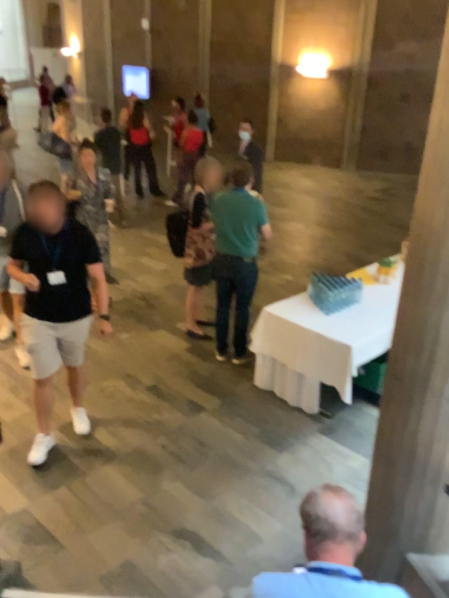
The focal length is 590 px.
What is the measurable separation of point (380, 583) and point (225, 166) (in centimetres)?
344

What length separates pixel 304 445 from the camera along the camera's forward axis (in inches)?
166

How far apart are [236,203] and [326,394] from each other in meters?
1.72

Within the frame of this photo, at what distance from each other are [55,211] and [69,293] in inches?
21.0

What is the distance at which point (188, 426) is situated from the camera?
4347mm

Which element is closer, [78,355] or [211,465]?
[211,465]

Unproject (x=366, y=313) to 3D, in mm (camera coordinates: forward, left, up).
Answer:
(4677, -1126, -113)

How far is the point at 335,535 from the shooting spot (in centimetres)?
170

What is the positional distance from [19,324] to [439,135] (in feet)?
9.59

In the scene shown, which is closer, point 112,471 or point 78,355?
point 112,471

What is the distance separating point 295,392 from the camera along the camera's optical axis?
4650mm

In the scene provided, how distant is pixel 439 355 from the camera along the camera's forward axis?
237 cm

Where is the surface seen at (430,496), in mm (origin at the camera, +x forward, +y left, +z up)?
(2617, -927, -887)

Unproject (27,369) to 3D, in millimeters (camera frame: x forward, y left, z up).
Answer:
(4114, 1374, -493)

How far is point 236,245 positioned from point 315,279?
0.72m

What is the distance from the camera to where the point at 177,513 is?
11.6 feet

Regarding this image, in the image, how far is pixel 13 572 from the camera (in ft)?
9.75

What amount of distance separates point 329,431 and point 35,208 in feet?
8.56

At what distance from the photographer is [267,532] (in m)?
3.44

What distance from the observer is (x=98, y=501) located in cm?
360
